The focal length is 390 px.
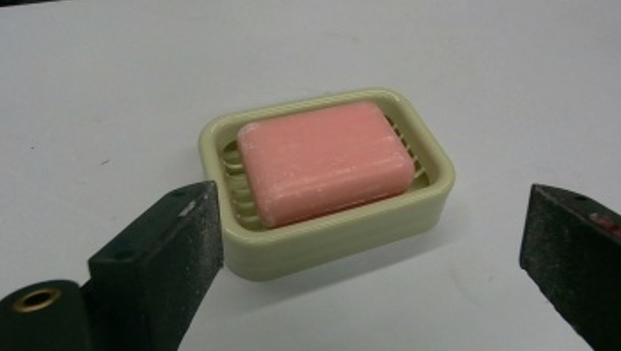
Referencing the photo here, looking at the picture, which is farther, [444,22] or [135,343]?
[444,22]

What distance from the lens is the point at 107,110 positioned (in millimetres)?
255

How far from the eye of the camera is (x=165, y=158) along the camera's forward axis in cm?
23.3

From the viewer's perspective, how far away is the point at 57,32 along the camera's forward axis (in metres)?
0.30

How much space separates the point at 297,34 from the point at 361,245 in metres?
0.20

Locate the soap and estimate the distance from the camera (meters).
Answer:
(327, 160), 0.178 meters

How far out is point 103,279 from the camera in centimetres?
6.4

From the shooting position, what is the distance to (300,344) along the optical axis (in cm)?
17.0

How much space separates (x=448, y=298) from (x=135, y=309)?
0.16 meters

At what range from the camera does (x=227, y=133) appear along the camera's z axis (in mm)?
211

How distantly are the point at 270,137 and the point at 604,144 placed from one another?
0.24m

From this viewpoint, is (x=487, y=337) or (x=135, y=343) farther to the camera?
(x=487, y=337)

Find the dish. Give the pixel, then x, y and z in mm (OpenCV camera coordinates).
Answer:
[330, 238], at (10, 29, 179)

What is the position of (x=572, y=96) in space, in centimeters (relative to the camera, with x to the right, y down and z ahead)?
(20.4, -6.2, 28.8)

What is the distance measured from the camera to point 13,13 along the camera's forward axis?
0.32 meters

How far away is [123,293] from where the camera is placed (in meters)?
0.06

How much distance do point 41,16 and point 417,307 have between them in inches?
13.74

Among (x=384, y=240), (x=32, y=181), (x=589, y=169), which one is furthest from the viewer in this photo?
(x=589, y=169)

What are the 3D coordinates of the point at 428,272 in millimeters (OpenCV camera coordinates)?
(61, 50, 193)
